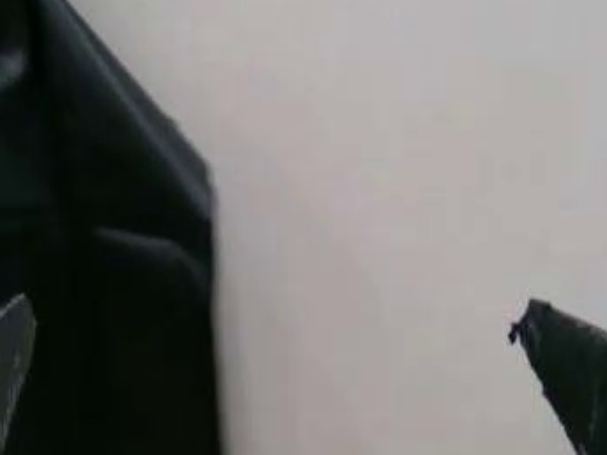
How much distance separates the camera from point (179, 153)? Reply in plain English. It's 32.7 cm away.
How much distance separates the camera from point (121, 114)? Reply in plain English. Point (121, 114) sits about 32.1 cm away.
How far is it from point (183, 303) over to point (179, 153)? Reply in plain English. Close to 6.6 cm.
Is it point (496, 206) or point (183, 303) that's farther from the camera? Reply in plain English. Point (496, 206) is the more distant one.
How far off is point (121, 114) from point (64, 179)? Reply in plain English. Looks like 4.6 cm.
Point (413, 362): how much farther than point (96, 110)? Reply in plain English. My estimate is 9.6 cm.
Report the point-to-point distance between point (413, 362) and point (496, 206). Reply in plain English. About 9.5 cm apart.
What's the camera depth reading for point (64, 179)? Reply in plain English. Somewhere near 32.5 cm.
